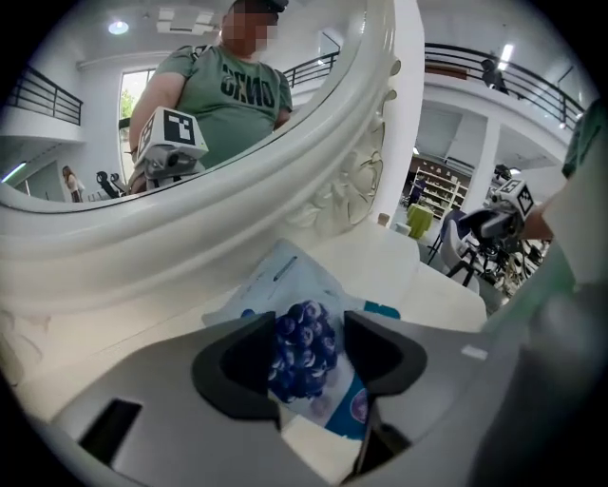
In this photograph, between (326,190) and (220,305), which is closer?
(220,305)

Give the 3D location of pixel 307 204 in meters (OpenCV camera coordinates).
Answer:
(0.001, -0.039, 0.142)

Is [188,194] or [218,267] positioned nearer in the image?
[188,194]

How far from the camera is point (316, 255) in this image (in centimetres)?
18.5

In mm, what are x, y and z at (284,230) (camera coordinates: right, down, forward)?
(-21, -12, 136)

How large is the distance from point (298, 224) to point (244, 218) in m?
0.070

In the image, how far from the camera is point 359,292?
0.147 m

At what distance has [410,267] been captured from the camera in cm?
20.3

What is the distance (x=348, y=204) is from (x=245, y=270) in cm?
16.0

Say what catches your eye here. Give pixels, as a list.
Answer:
- packet (304,350)

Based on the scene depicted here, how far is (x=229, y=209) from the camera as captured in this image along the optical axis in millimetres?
77

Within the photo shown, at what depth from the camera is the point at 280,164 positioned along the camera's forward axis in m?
0.088

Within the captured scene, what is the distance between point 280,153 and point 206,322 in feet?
0.464

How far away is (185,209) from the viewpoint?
0.200ft

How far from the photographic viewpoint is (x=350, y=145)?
13.0cm

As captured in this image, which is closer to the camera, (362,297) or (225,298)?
(225,298)

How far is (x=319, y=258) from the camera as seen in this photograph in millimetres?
182

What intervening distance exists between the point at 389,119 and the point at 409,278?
28.1cm
